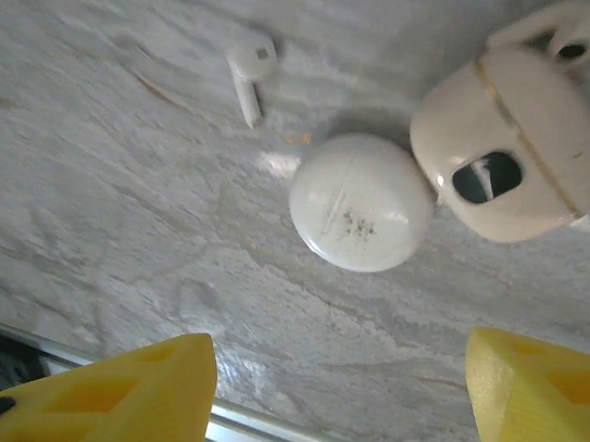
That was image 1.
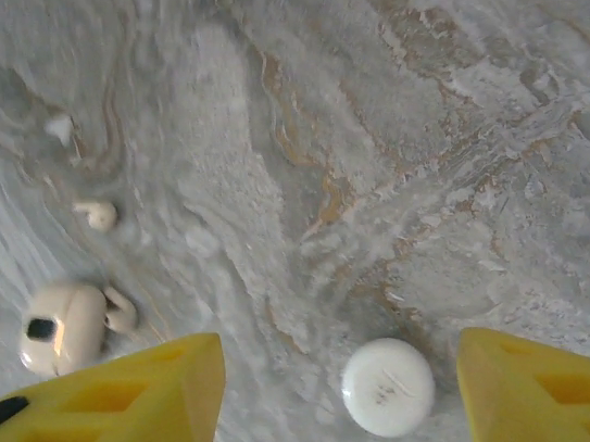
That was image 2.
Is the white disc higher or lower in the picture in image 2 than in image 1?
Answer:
lower
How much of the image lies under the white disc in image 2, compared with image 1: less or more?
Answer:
less
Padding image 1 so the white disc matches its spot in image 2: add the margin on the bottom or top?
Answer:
top
